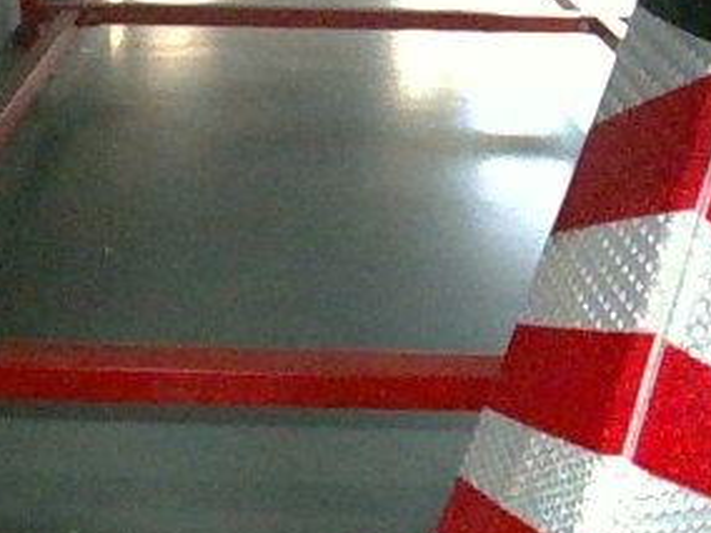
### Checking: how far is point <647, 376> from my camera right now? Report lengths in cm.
51.0 centimetres

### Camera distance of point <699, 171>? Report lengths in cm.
48.2 centimetres

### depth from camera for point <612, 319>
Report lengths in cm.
52.8 centimetres

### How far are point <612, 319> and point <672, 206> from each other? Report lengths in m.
0.068 metres

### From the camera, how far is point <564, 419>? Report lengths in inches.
22.2 inches

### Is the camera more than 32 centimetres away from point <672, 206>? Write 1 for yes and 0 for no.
1

